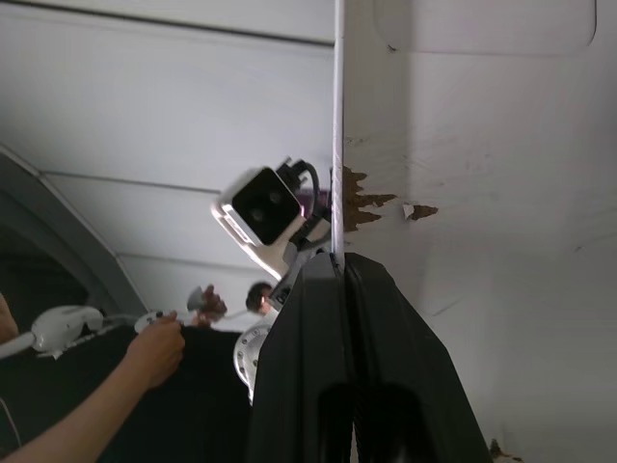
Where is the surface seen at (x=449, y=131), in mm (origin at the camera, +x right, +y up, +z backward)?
(46, 32, -120)

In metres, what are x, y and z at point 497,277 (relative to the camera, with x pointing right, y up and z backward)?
(0.060, -0.014, -0.118)

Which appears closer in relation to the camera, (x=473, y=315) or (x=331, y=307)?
(x=331, y=307)

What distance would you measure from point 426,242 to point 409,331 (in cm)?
5.5

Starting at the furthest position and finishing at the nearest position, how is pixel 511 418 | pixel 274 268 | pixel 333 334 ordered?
pixel 274 268, pixel 511 418, pixel 333 334

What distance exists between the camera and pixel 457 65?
12.7cm

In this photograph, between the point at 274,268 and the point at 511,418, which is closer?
the point at 511,418

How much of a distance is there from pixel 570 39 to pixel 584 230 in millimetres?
69

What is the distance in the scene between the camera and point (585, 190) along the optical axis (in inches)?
4.70

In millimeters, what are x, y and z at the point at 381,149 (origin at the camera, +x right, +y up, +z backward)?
(24, 25, -118)

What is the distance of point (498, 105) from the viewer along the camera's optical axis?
124 mm

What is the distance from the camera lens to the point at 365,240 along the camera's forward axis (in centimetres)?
11.4

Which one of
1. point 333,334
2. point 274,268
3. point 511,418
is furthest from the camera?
point 274,268

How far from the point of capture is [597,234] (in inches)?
4.59

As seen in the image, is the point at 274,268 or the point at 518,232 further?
the point at 274,268

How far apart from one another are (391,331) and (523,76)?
10.9 cm

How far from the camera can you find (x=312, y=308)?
0.07 m

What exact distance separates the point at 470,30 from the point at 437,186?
61 mm

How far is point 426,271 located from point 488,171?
0.04m

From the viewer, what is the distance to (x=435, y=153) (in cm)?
11.9

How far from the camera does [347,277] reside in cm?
8.5

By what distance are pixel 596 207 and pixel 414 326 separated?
90mm

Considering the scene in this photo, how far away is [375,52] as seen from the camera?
12.3 centimetres
